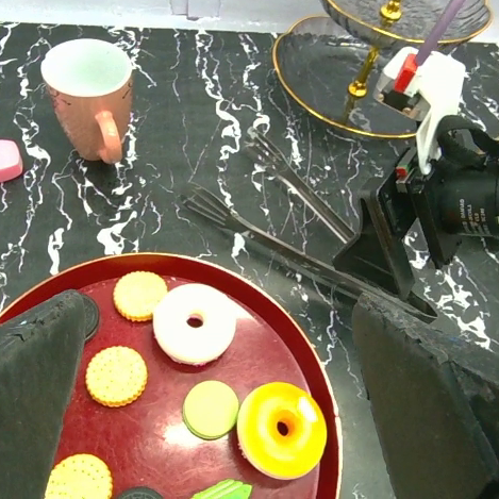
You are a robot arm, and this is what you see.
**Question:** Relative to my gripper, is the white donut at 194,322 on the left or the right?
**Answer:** left

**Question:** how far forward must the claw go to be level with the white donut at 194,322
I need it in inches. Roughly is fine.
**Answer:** 5

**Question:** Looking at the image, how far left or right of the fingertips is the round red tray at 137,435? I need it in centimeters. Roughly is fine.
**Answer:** 7 to the left

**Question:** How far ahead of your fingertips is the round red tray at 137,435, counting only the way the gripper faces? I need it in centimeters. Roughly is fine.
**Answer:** 3

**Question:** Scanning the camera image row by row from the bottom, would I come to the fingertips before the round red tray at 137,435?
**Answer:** no

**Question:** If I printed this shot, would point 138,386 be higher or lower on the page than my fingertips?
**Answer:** lower

